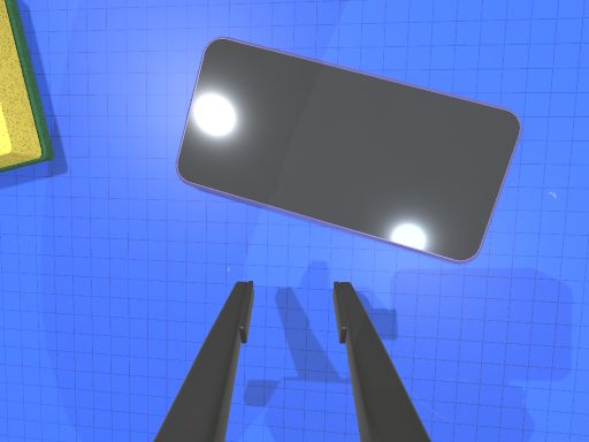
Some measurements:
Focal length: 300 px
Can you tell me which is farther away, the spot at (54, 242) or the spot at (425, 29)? spot at (54, 242)
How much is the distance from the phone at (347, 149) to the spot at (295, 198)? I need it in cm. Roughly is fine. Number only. 3
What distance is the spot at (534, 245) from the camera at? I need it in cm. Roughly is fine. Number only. 14
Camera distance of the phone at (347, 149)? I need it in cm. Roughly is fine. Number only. 14
